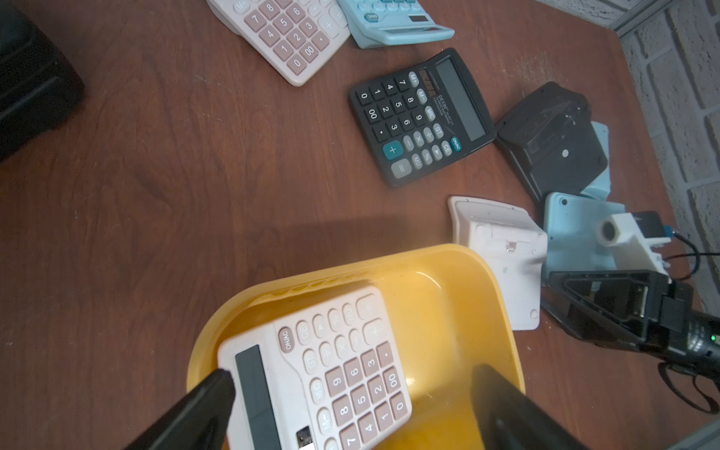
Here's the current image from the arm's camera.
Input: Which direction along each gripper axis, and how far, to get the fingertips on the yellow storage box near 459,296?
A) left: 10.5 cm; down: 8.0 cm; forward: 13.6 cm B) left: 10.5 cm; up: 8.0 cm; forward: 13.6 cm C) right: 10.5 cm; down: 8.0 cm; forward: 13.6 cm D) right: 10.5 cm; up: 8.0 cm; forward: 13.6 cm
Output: C) right: 10.5 cm; down: 8.0 cm; forward: 13.6 cm
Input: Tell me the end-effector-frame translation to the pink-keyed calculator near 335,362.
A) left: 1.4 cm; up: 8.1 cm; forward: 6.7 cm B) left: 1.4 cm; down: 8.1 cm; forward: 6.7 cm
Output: B) left: 1.4 cm; down: 8.1 cm; forward: 6.7 cm
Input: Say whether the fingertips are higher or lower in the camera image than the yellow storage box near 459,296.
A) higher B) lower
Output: B) lower
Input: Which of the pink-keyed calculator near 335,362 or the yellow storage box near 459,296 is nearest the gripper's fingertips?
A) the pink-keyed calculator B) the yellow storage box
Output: A) the pink-keyed calculator
